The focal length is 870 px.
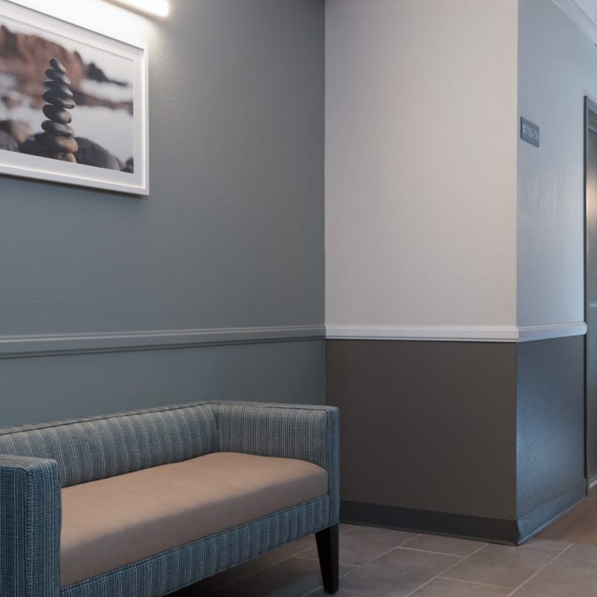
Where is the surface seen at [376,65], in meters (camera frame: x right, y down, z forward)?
(0.39, -1.18, 4.36)

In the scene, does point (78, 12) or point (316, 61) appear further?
point (316, 61)

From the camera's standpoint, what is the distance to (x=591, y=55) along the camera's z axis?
16.8ft

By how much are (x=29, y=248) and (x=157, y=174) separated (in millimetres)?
697

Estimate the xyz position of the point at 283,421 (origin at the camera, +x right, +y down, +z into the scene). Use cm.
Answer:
(-5, 46, 327)

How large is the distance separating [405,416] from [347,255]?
2.86 ft

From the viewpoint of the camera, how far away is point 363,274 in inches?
173

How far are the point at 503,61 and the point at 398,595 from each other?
7.89ft

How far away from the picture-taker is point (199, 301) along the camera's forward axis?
144 inches

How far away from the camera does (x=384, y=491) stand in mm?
4269

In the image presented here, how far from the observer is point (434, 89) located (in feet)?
13.7

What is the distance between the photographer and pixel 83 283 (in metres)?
3.11

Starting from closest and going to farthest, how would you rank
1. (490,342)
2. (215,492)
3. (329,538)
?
(215,492) < (329,538) < (490,342)

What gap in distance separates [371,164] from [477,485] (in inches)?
65.3

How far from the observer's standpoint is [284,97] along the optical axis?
420cm

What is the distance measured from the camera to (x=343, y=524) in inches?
171

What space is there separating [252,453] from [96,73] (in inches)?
60.0

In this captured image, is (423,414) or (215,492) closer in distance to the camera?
(215,492)

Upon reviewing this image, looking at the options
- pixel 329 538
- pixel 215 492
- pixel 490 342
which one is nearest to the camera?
pixel 215 492

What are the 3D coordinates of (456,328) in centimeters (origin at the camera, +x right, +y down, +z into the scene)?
(75, 14, 409)

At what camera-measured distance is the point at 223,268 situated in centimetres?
379

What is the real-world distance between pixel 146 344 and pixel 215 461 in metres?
0.54

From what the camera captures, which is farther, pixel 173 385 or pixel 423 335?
pixel 423 335
